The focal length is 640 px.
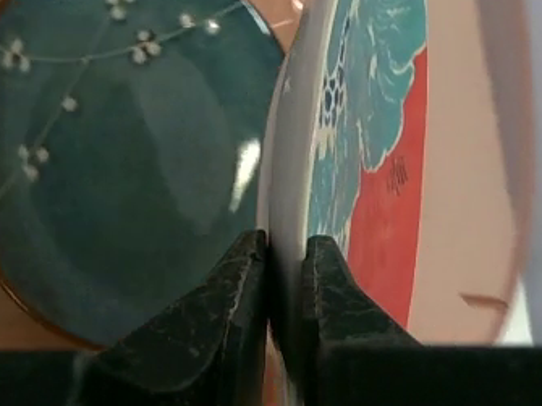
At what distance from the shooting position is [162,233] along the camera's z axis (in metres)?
0.35

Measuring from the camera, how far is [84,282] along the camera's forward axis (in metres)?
0.31

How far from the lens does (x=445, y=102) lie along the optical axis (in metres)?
0.61

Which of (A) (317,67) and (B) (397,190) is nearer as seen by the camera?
(A) (317,67)

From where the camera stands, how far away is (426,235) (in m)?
0.57

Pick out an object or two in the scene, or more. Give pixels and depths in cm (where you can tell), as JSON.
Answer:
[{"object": "dark teal plate", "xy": [107, 138], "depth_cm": 33.1}, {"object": "red-teal floral plate", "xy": [366, 105]}]

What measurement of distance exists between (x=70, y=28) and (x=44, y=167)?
0.225 feet

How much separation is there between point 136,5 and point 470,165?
1.360ft

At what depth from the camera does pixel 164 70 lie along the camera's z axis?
0.35 meters

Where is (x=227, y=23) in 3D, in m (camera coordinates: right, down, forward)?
(-0.025, -0.104, 0.367)

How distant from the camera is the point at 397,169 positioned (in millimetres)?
232

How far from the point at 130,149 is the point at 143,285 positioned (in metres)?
0.07

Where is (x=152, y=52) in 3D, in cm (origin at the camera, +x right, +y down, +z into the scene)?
(-6.4, -8.2, 34.6)

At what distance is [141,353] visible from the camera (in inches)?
3.13

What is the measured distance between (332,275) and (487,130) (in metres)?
0.61

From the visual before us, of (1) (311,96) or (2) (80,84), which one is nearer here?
(1) (311,96)

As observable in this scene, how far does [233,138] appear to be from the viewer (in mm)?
385
